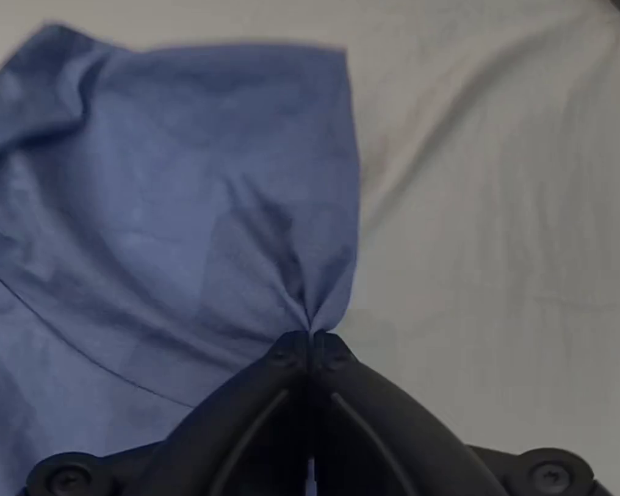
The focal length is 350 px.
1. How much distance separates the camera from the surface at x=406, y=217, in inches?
6.4 inches
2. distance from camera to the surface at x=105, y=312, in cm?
11.8 centimetres
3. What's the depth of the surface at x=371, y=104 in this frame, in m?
0.177 metres
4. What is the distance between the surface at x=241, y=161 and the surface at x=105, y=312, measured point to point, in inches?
3.2 inches
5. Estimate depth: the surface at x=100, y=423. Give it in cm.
10.8 centimetres
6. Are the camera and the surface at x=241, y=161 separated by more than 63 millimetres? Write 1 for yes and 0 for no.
1
